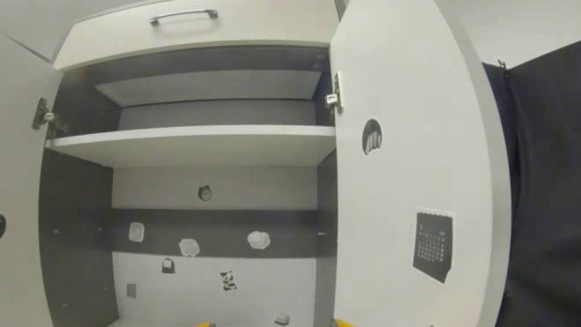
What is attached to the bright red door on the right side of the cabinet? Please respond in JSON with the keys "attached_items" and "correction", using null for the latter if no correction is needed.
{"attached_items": "a dark rounded sticker and a dark sticker resembling a calendar page", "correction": "The door on the right is white or off-white, not bright red."}
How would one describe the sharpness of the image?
Somewhat soft, with little fine detail.
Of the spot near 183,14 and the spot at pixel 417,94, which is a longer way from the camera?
the spot near 183,14
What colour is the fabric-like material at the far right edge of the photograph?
Black or very dark navy.
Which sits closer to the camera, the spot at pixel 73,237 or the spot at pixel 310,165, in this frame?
the spot at pixel 73,237
